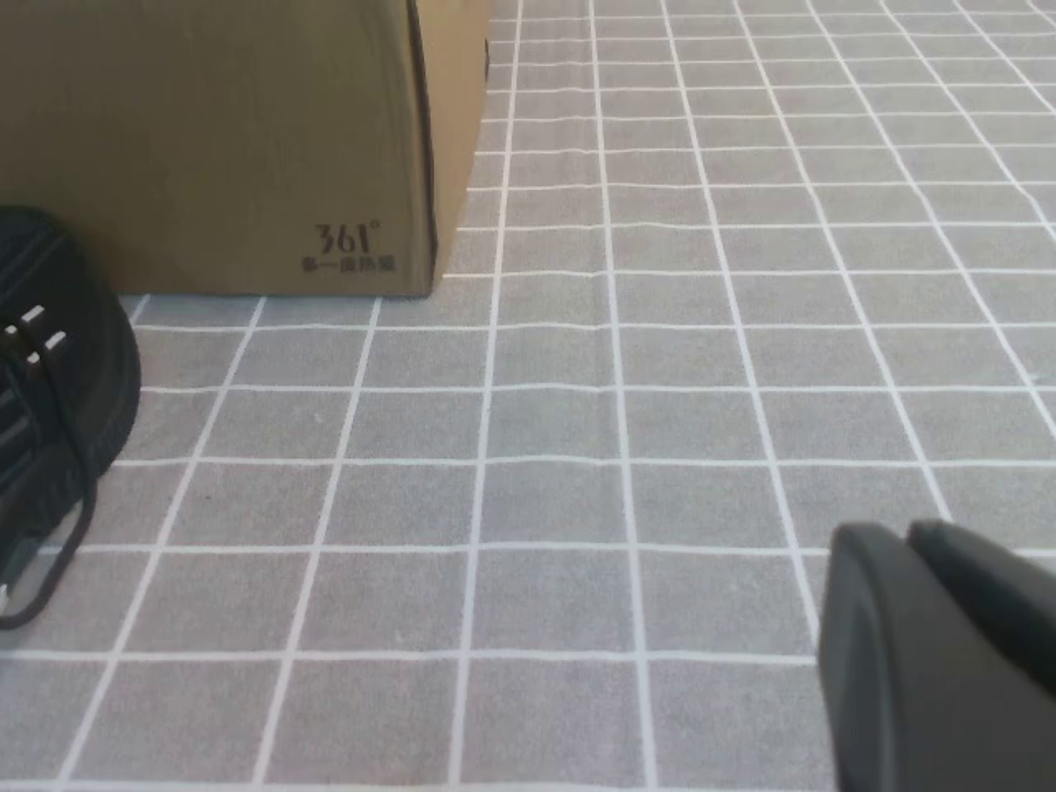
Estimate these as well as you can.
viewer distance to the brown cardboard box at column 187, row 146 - 362 mm
